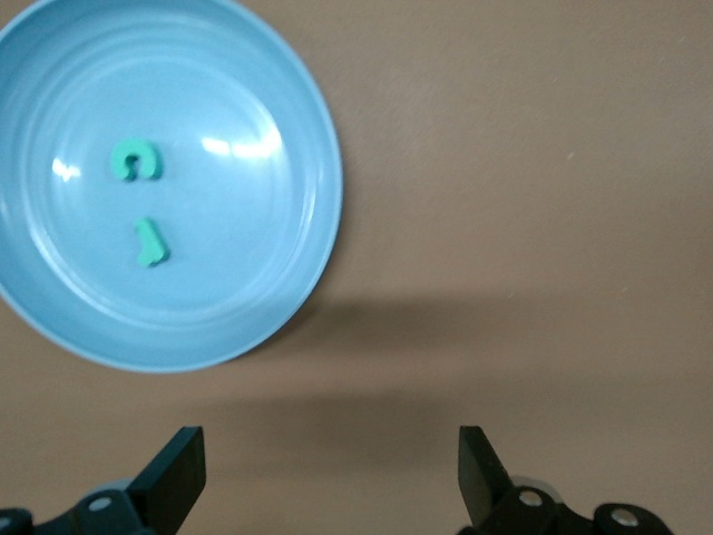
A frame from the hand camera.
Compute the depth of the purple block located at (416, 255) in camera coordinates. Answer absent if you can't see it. absent
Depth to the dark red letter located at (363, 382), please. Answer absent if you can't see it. absent
